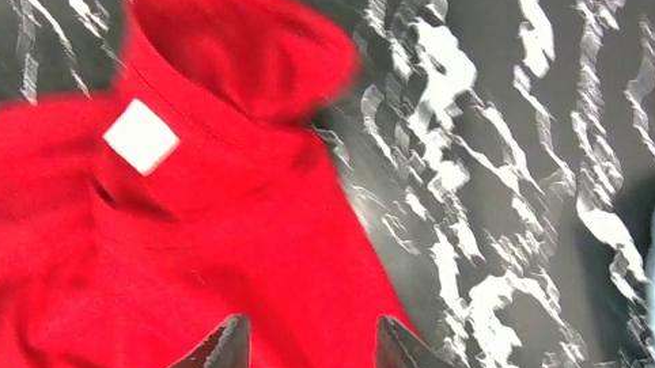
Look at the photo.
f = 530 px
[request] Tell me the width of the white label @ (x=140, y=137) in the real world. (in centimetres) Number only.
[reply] 2.9
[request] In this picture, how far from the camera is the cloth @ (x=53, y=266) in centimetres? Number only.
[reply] 28.2
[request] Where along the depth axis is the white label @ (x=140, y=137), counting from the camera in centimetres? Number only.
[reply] 25.8
